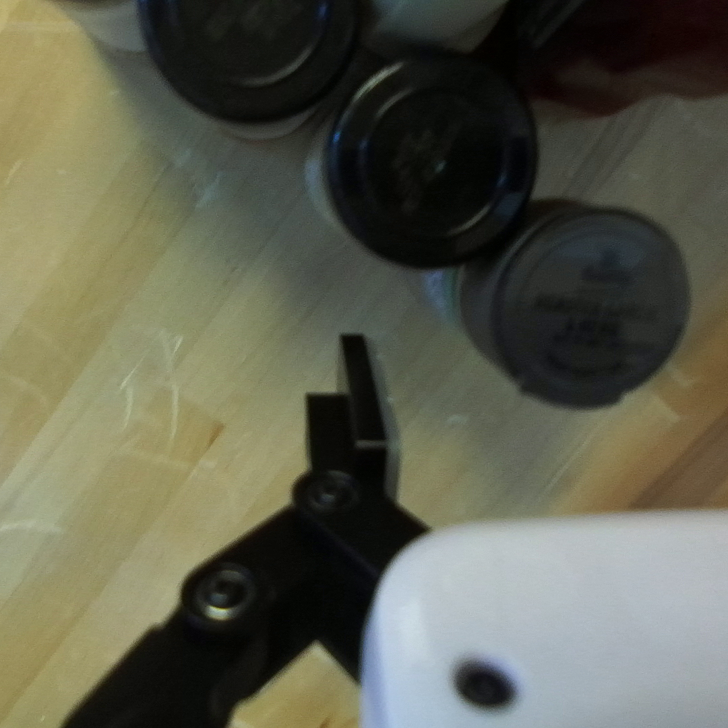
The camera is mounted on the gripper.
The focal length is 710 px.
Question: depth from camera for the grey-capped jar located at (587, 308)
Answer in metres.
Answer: ~0.149 metres

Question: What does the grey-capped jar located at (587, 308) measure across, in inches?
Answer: ~1.7 inches

